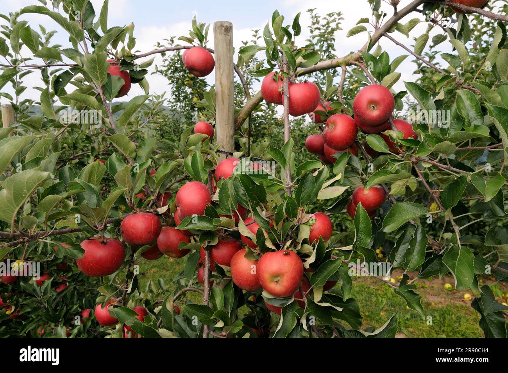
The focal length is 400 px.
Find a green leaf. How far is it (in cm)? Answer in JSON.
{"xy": [58, 19], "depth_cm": 61.1}
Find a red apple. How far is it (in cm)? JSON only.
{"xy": [101, 257], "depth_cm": 56.8}
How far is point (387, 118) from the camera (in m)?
0.590
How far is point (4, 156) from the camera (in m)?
0.475
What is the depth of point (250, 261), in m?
0.516
